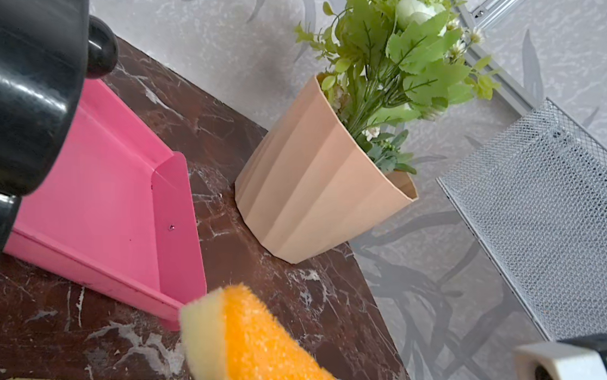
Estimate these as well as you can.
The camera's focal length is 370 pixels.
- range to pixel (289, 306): 46.9 centimeters
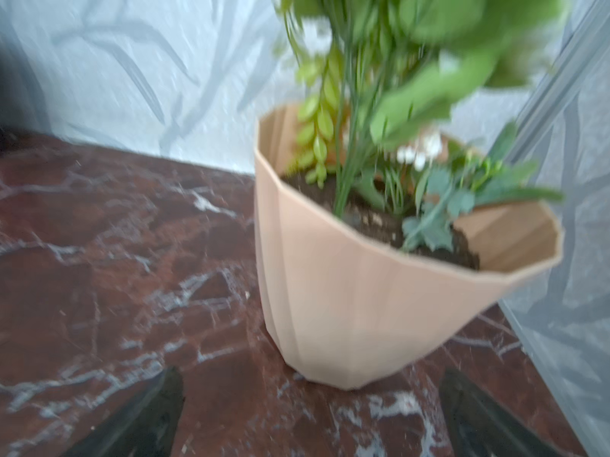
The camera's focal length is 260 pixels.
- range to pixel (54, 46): 39.7 centimeters
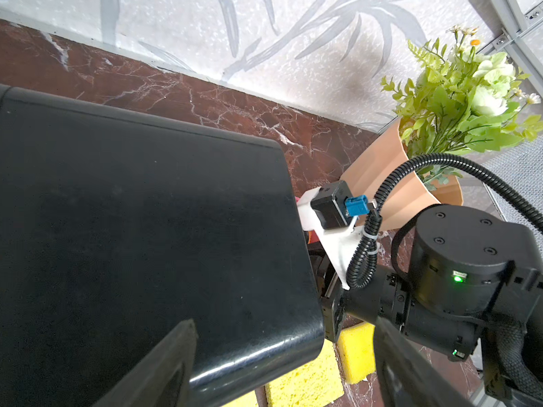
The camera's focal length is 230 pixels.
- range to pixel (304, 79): 56.3 centimeters
